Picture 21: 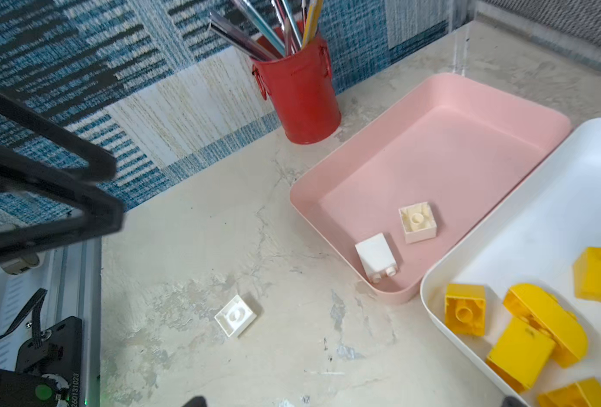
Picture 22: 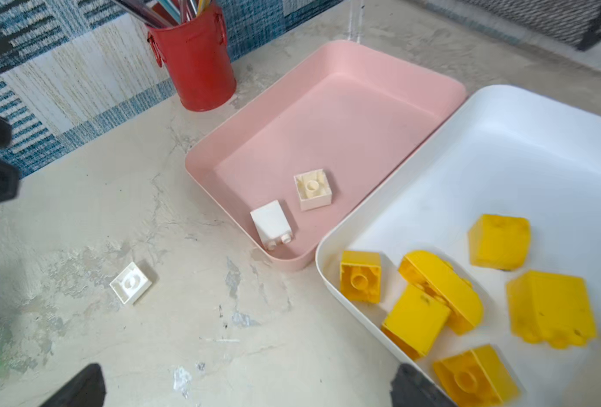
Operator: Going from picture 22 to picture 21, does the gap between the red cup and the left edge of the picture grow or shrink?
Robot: grow
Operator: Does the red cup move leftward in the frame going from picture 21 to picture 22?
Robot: yes
